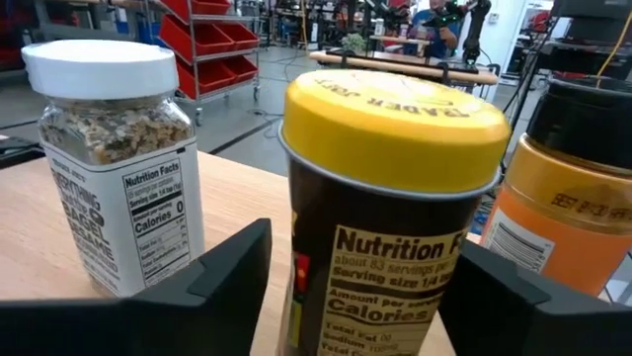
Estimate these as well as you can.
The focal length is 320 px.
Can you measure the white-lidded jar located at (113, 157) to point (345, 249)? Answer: 9.1 centimetres
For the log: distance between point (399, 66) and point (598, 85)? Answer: 208.4 centimetres
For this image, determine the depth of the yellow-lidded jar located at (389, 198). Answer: 5.9 centimetres
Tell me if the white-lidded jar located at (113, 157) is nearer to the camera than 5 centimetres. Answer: no
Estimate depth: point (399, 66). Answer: 202.5 centimetres
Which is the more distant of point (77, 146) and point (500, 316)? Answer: point (77, 146)
